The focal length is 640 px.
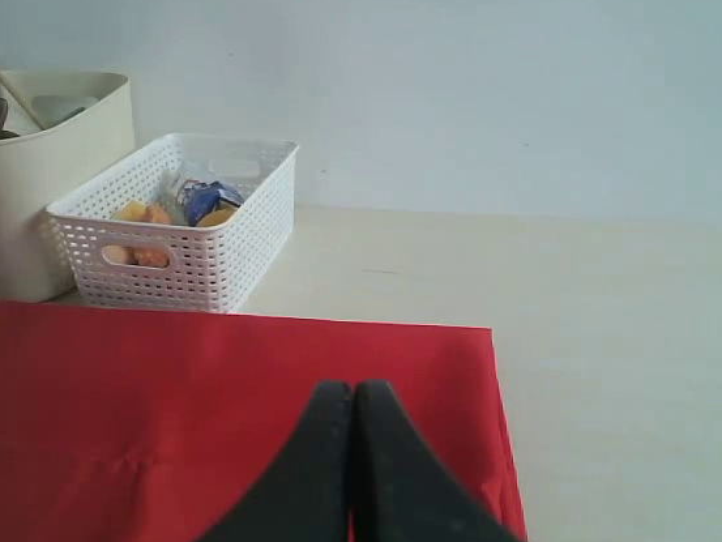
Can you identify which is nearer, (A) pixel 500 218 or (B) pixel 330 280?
(B) pixel 330 280

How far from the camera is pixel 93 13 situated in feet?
2.093

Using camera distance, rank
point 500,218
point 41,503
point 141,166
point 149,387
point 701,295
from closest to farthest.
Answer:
point 41,503
point 149,387
point 701,295
point 141,166
point 500,218

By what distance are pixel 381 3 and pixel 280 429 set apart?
0.407 m

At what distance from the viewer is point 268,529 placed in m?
0.072

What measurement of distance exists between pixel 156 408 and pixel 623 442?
29.0 centimetres

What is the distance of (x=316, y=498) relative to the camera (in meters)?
0.079

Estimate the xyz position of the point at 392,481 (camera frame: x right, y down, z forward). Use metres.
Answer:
(0.004, 0.027, 0.083)

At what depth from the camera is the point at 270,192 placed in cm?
56.5

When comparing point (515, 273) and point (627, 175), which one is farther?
point (627, 175)

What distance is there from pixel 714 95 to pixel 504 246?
0.235 metres

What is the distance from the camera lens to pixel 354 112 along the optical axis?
65.8cm

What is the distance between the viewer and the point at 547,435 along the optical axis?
409mm

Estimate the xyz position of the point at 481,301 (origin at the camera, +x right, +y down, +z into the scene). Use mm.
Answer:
(101, 25, 545)

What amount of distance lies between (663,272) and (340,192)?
0.331 m

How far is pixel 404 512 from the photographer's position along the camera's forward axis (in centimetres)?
7.6

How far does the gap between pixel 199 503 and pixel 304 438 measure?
28.5cm

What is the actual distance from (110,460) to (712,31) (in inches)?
23.33

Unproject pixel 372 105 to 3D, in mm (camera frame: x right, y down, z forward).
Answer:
(12, -169, 651)

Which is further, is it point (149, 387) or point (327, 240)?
point (327, 240)

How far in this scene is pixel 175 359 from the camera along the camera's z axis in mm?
448

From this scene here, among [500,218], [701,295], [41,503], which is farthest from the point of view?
[500,218]

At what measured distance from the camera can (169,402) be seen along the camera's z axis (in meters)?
0.413
